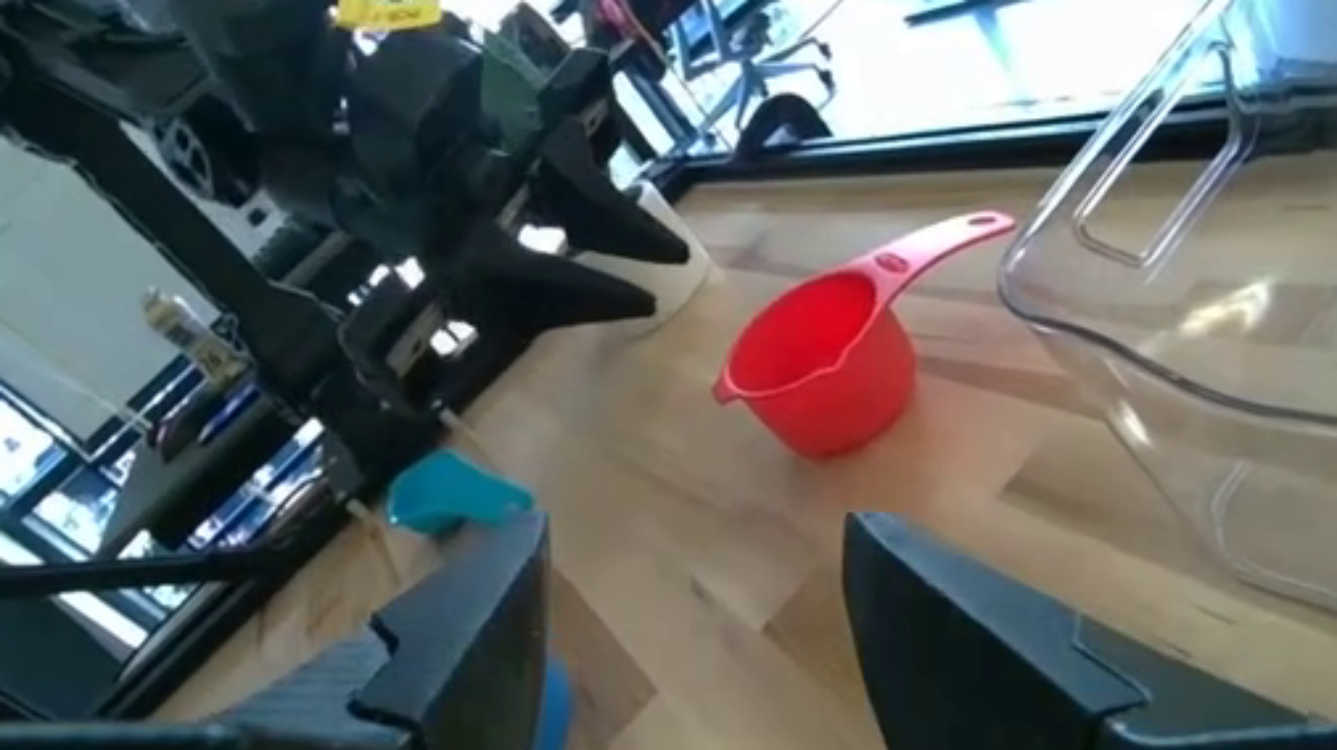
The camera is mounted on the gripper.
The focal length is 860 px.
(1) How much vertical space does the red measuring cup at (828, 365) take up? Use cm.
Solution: Approx. 4.9 centimetres
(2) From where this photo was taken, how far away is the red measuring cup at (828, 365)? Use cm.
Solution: Approx. 39.6 centimetres
